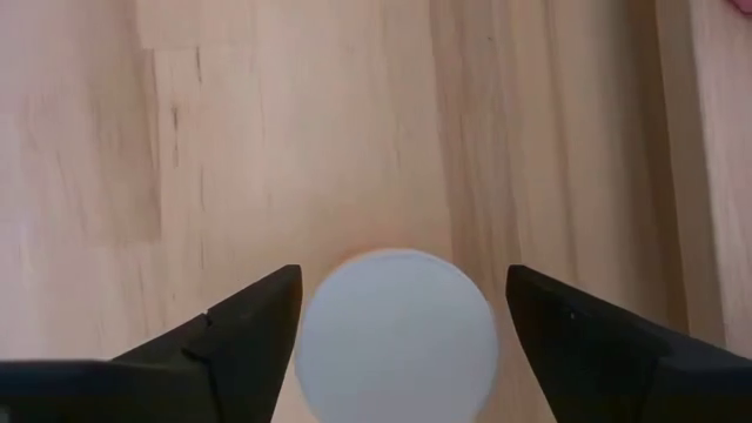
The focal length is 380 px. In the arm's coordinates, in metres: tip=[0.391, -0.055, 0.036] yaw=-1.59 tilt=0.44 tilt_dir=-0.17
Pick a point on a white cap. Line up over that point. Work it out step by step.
White cap: at (395, 329)
Going straight down, the gripper lands at: (411, 279)
Offset right in the image ≈ -0.008 m
Offset up in the image ≈ -0.008 m
Image right, in the arm's axes = (cos(yaw), sin(yaw)) = (cos(-1.59), sin(-1.59)) = (-0.019, -1.000)
Image up, in the arm's axes = (-sin(yaw), cos(yaw)) = (1.000, -0.019)
Move = offset right × image right + offset up × image up = -0.008 × (-0.019, -1.000) + (-0.008) × (1.000, -0.019) = (-0.008, 0.008) m
New position = tip + move = (0.391, -0.055) + (-0.008, 0.008) = (0.383, -0.047) m
Distance to move = √((-0.008)² + 0.008²) = 0.011 m
Lined up before the move (within 0.02 m)? 0.011 < 0.02, so yes
